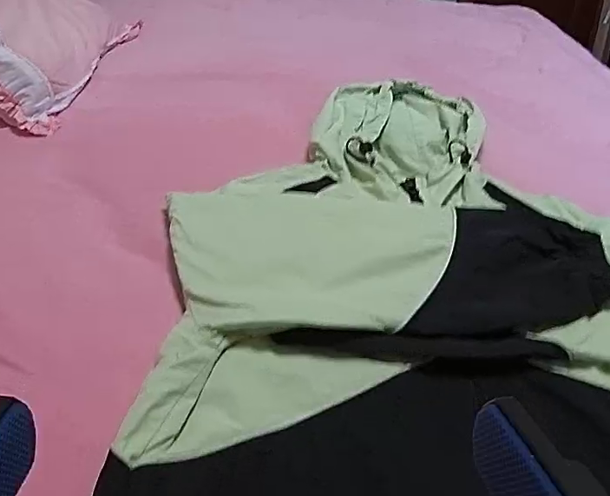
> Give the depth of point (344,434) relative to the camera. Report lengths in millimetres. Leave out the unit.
362
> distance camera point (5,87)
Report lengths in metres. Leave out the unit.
0.684
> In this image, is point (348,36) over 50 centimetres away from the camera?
Yep.
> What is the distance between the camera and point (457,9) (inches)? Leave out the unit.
57.7
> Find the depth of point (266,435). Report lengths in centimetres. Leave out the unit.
35.6
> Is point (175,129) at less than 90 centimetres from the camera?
Yep.
